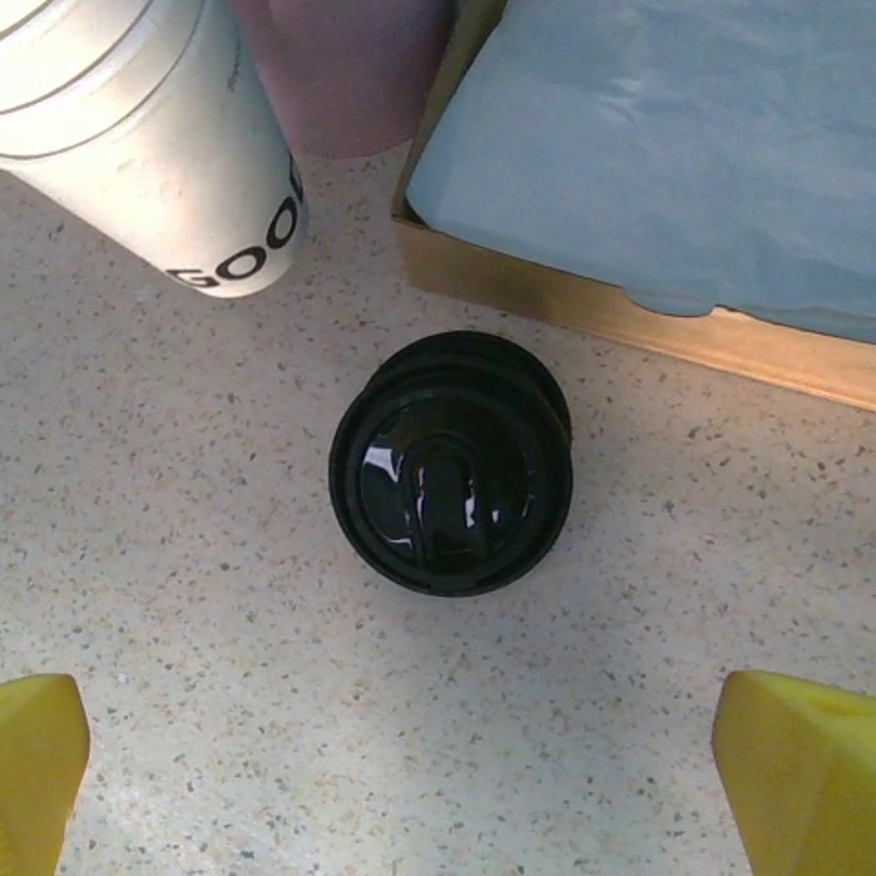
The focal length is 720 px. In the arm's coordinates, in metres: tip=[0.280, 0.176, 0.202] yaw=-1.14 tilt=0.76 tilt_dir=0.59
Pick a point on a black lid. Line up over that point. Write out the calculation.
Black lid: pixel (451, 448)
Going straight down, the gripper lands at: (472, 673)
Error right in the image ≈ -0.002 m
Error up in the image ≈ 0.075 m
Image right, in the arm's axes = (cos(yaw), sin(yaw)) = (cos(-1.14), sin(-1.14)) = (0.418, -0.909)
Image up, in the arm's axes = (-sin(yaw), cos(yaw)) = (0.909, 0.418)
Move = error right × image right + error up × image up = -0.002 × (0.418, -0.909) + 0.075 × (0.909, 0.418) = (0.067, 0.033) m
Goal = tip + move = (0.280, 0.176) + (0.067, 0.033) = (0.347, 0.209) m
Distance to move = √(0.067² + 0.033²) = 0.075 m
Lined up already (within 0.02 m)? 0.075 ≥ 0.02, so no
